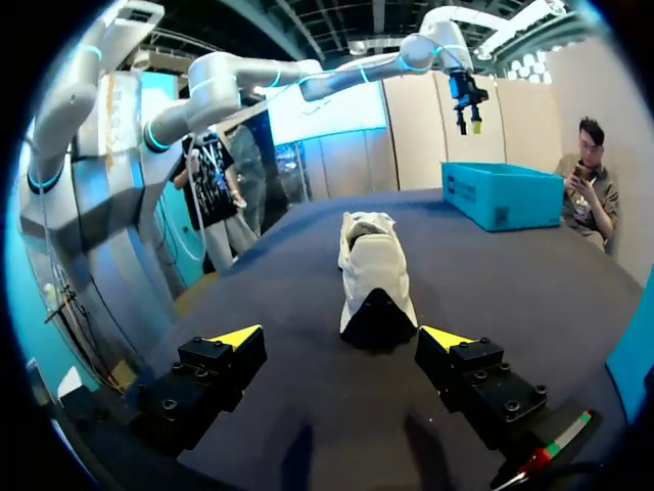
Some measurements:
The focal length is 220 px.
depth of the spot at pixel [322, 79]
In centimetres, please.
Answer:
57.2 cm
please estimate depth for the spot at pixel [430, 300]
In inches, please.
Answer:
10.9 in
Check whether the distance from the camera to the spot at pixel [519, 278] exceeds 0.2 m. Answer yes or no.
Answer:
yes
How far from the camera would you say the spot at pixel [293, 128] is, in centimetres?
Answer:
170.0 cm
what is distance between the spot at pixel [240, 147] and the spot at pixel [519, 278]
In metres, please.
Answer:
2.777 m
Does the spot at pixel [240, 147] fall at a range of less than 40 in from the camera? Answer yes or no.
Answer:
no
